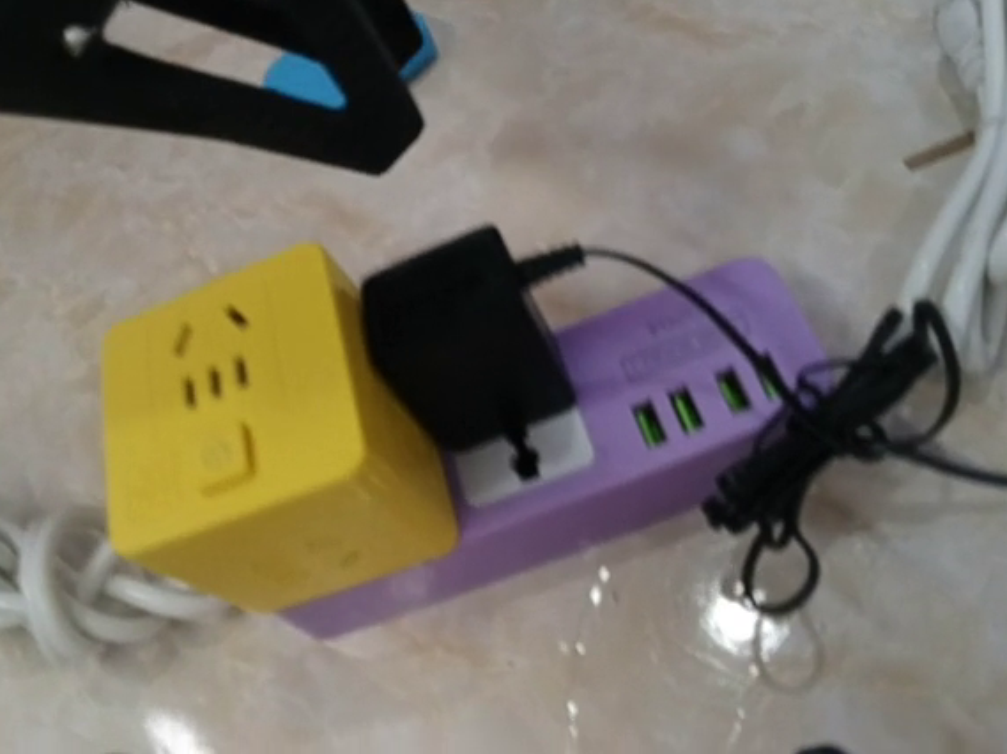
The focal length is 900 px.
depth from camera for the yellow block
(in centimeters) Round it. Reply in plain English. Approximately 17 cm.
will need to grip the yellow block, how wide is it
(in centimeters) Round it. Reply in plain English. That'd be about 6 cm.
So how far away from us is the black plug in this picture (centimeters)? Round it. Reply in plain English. It's about 19 cm away.
